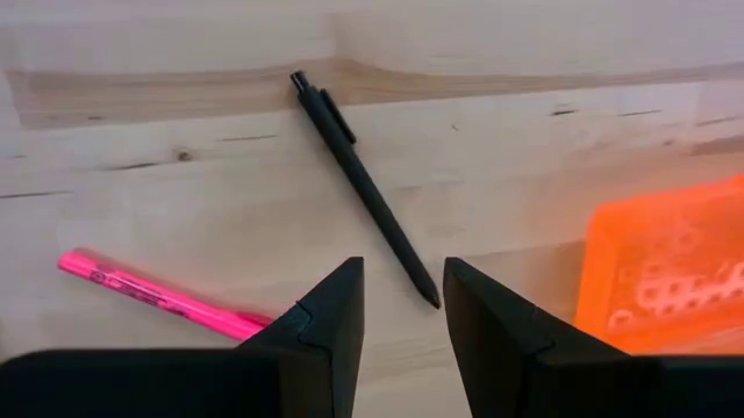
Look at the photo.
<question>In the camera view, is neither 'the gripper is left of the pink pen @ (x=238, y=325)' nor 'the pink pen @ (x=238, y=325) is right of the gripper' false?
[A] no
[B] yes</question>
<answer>[A]</answer>
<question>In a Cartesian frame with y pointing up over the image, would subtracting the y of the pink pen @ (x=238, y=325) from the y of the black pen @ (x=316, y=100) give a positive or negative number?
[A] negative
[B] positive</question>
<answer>[B]</answer>
